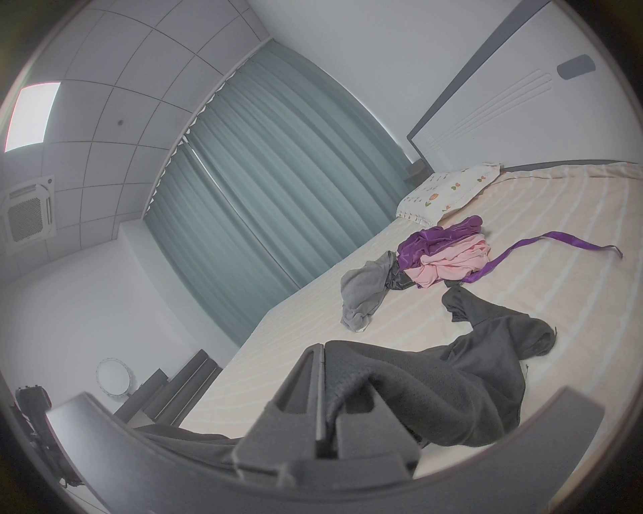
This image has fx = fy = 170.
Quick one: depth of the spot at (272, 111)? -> About 1.42 metres.
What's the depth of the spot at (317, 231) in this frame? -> About 1.72 metres.
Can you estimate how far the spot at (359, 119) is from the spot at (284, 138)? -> About 0.75 metres.
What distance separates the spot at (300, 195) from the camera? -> About 1.64 metres.
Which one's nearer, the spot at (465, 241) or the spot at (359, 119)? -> The spot at (465, 241).
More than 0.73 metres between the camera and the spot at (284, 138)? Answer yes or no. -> Yes.
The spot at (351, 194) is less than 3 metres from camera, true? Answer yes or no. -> Yes.
